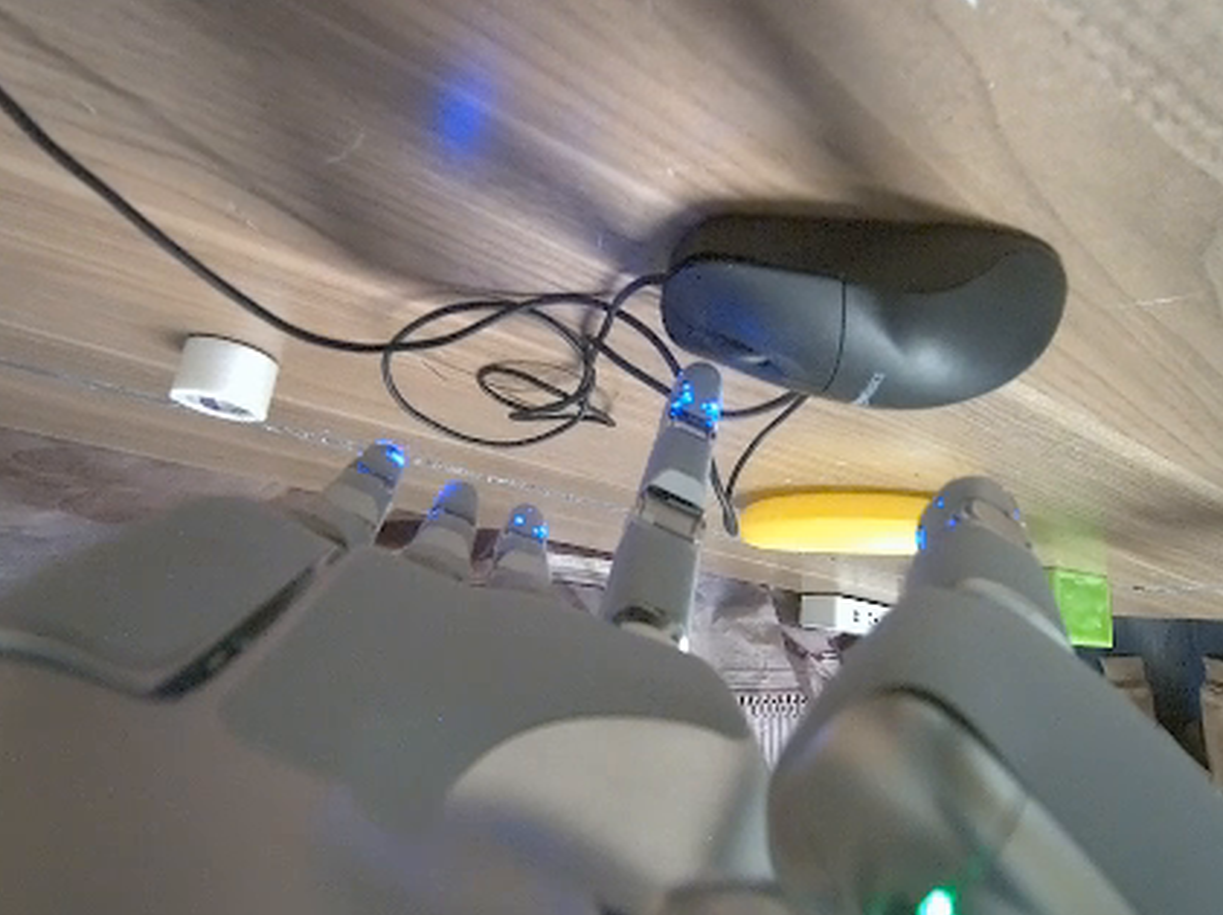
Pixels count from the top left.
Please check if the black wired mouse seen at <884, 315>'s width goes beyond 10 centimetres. No.
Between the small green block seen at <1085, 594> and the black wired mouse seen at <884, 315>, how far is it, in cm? 55.6 centimetres.
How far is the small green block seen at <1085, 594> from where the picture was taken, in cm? 55.7 centimetres.
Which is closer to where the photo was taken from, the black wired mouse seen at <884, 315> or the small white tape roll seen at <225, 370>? The black wired mouse.
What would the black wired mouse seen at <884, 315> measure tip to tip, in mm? 100 millimetres.
